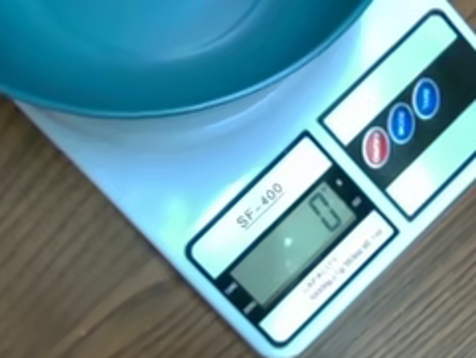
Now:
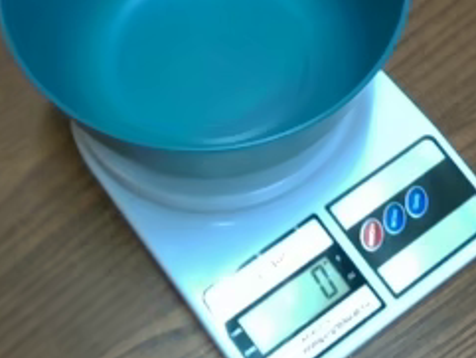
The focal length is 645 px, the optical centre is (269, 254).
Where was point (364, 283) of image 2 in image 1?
[372, 209]
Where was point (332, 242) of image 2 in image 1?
[331, 163]
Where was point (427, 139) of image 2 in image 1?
[434, 14]
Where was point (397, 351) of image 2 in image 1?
[413, 275]
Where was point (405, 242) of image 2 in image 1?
[416, 151]
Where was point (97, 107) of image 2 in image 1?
[7, 27]
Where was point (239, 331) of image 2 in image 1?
[234, 286]
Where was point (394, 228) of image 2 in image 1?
[401, 136]
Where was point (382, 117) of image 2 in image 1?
out of view
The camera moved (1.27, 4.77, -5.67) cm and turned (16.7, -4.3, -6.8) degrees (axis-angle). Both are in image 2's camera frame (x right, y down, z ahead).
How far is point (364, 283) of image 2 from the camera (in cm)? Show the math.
In image 1: (372, 209)
Lens distortion: small
With the camera's turn undone = (372, 209) rotated by (-16.7, 4.3, 6.8) degrees = (419, 416)
Disparity in y = 416 - 283 = 133 px
Pixels from centre = 416 - 254 = 162 px
Depth = (focal length × move down - pixels from centre × move ahead) / disparity = (645 × 4.77 - 162 × (-5.67)) / 133 = (3076.65 - (-918.54)) / 133 = 3995.19 / 133 = 30.0 cm
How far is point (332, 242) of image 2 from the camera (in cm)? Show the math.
In image 1: (331, 163)
Lens distortion: small
With the camera's turn undone = (331, 163) rotated by (-16.7, 4.3, 6.8) degrees = (380, 363)
Disparity in y = 363 - 242 = 121 px
Pixels from centre = 363 - 254 = 109 px
Depth = (focal length × move down - pixels from centre × move ahead) / disparity = (645 × 4.77 - 109 × (-5.67)) / 121 = (3076.65 - (-618.03)) / 121 = 3694.68 / 121 = 30.5 cm
